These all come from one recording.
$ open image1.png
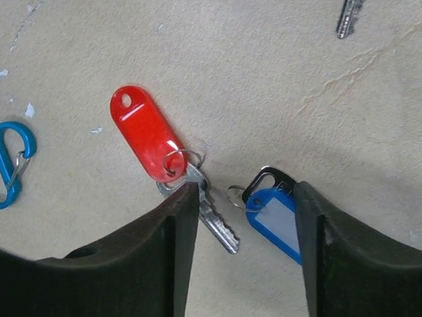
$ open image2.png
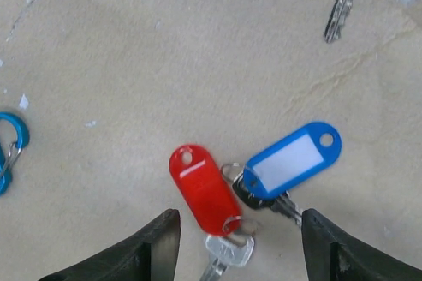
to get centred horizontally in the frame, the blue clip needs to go right.
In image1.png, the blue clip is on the left.
